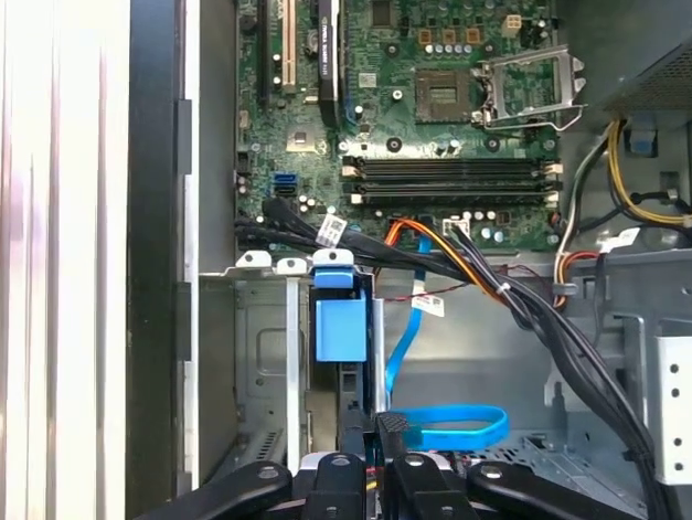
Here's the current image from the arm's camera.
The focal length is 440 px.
Q: Tell me: point [206, 452] or point [444, 280], which is nearer the camera?
A: point [206, 452]
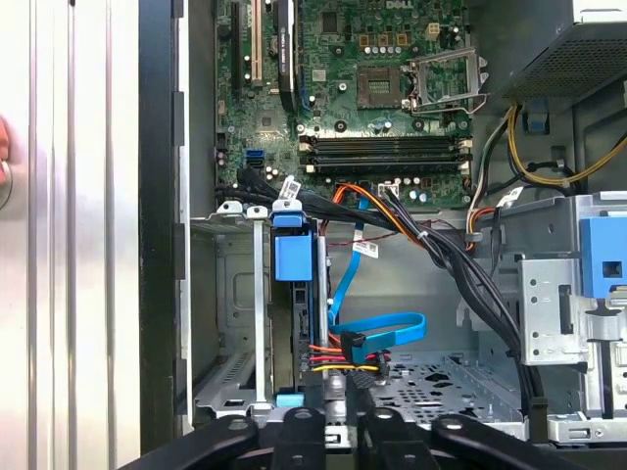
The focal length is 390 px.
Q: Tell me: point [353, 219] or the disk at pixel [293, 256], which is nearer the camera?
A: disk at pixel [293, 256]
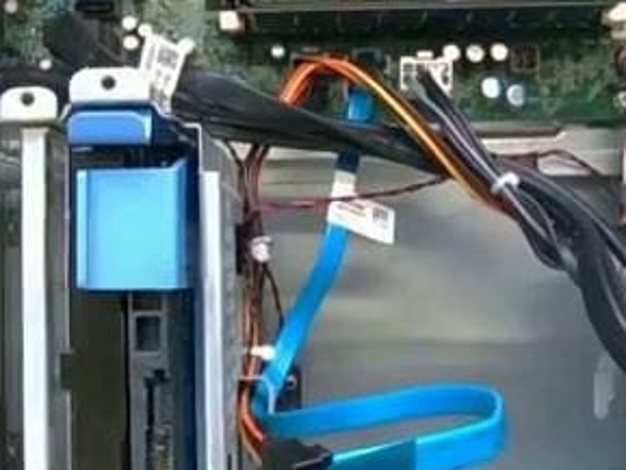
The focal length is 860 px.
Q: Tell me: point [598, 16] or the disk at pixel [141, 458], which is nearer the camera?
A: disk at pixel [141, 458]
